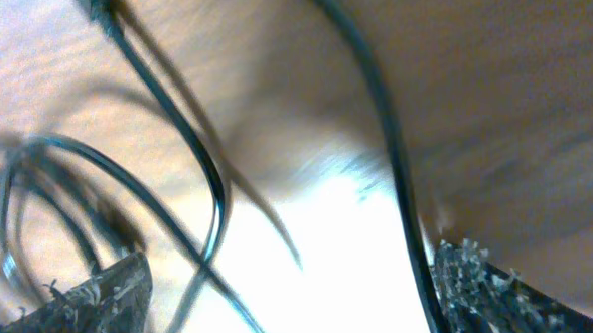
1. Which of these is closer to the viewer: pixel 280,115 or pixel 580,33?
pixel 580,33
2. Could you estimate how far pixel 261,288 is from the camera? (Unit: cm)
12.2 centimetres
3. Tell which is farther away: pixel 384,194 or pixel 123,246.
pixel 123,246
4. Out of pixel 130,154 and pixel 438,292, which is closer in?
pixel 438,292
